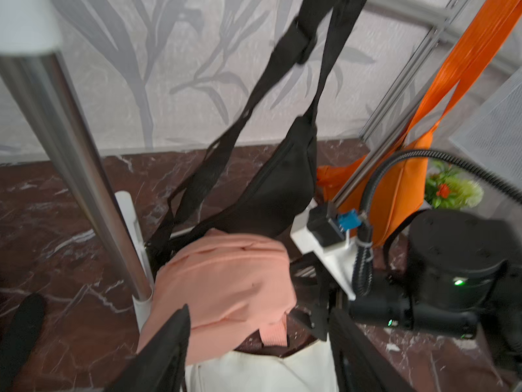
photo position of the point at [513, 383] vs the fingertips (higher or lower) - lower
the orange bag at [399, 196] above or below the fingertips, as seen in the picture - above
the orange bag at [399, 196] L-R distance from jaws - 22.0cm right
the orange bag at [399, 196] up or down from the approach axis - down
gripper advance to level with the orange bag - 24.5cm
